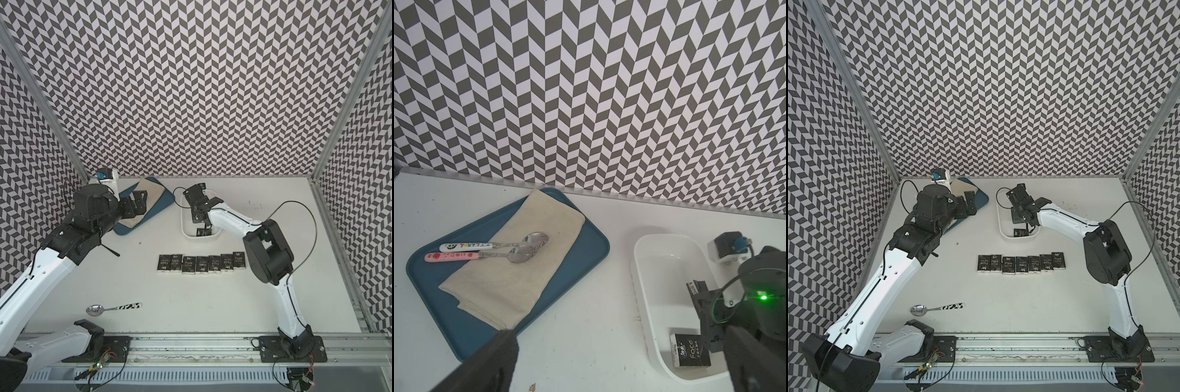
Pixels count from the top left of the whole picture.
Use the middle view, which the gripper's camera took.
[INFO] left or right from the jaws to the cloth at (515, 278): left
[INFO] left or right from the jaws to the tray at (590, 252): left
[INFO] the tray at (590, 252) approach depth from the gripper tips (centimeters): 32
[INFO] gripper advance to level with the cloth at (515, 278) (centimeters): 24
